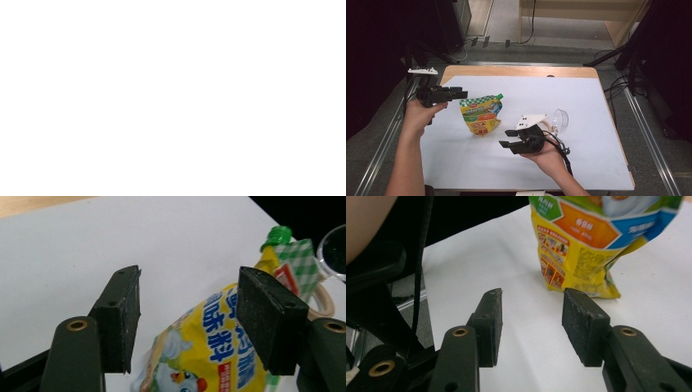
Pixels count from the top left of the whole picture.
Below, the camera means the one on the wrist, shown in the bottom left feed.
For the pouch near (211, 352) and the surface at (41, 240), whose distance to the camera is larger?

The surface at (41, 240), it's more distant.

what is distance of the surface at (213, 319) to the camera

It's about 189 millimetres away.

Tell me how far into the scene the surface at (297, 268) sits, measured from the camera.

148 millimetres.

